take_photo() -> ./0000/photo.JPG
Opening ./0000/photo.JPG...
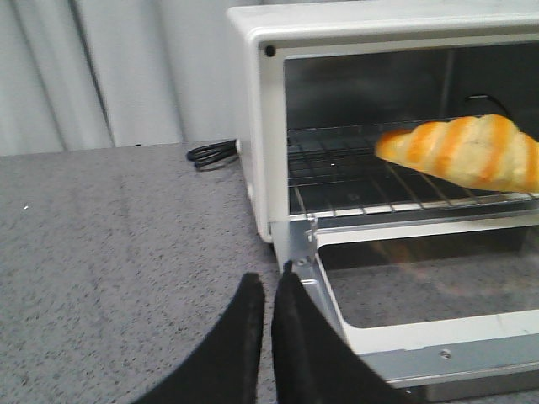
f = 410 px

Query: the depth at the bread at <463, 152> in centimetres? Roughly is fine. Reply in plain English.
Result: Close to 33 centimeters.
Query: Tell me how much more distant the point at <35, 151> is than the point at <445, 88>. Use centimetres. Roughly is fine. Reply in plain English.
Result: Approximately 10 centimeters.
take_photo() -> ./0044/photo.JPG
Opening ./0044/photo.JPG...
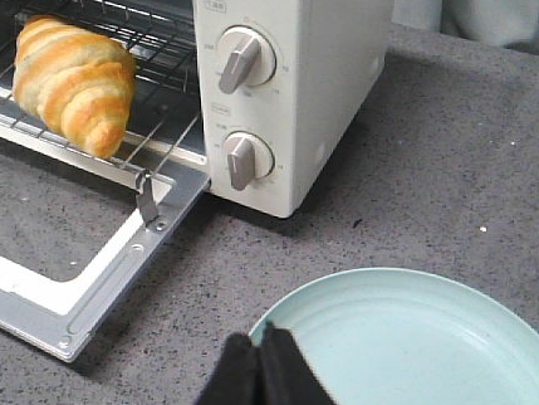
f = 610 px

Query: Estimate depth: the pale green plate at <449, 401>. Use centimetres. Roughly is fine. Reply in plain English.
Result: 36 centimeters or so.
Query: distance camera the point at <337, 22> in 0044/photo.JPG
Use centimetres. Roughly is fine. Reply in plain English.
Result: Estimated at 37 centimeters.
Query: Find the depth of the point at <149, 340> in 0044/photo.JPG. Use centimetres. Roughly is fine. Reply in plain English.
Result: Looks like 39 centimeters.
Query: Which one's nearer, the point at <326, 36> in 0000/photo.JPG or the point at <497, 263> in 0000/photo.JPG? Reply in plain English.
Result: It's the point at <326, 36> in 0000/photo.JPG.
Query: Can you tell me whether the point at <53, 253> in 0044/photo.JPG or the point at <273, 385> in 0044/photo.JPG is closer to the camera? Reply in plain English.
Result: the point at <273, 385> in 0044/photo.JPG
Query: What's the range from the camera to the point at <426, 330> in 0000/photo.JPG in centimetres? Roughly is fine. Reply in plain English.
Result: Maybe 26 centimeters.
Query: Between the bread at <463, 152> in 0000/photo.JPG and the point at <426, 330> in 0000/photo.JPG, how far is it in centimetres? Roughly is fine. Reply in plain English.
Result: Roughly 14 centimeters in a straight line.
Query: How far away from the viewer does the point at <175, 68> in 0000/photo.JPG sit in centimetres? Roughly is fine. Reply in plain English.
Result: Approximately 62 centimeters.
